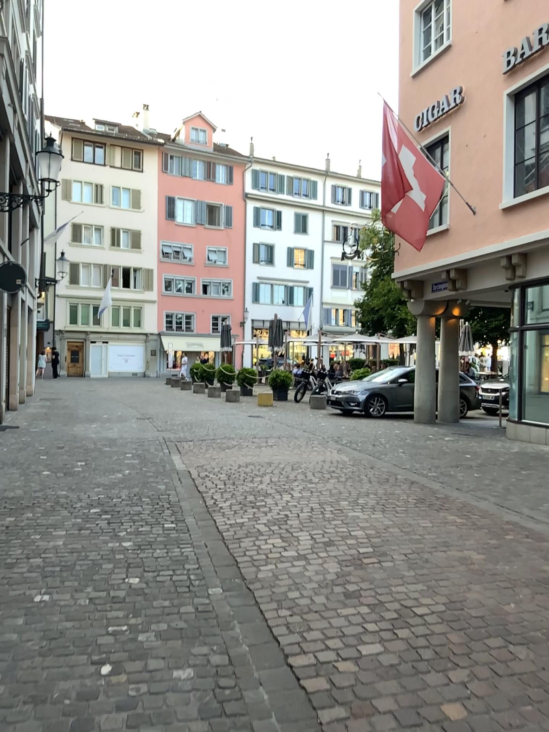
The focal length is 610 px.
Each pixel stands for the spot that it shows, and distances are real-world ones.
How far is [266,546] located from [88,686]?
82.9 inches

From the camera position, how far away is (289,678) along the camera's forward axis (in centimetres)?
270

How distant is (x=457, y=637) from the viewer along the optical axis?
3.06 meters

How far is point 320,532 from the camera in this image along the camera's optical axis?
4.88 meters

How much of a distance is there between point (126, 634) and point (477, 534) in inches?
115

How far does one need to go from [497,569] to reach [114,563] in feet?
8.47

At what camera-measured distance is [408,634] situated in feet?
10.2

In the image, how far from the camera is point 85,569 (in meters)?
4.02

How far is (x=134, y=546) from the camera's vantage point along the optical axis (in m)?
4.52

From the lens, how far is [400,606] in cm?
346

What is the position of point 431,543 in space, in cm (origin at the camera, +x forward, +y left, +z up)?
(462, -120, -140)

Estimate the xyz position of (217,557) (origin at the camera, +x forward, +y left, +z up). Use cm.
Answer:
(435, 40, -142)

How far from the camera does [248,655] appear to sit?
2920mm

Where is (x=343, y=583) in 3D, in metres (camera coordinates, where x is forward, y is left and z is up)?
(3.83, -0.44, -1.41)

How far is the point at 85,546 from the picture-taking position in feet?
14.5
